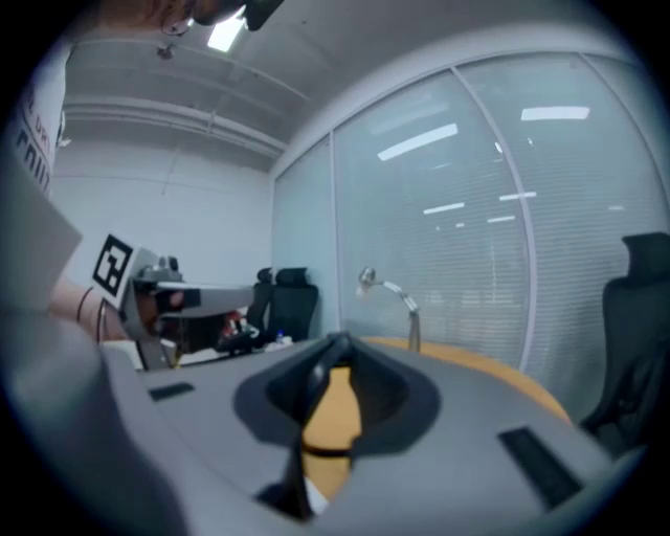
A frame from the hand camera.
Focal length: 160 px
Operator: Estimate, in the real 3D scene, the distance from point (477,317) to point (205,252).
Robot: Approximately 93.0 inches.
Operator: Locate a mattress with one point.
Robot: This photo doesn't show any mattress.
Operator: how far away is point (342,274) from point (474,255)
Robot: They're about 31.1 inches apart.
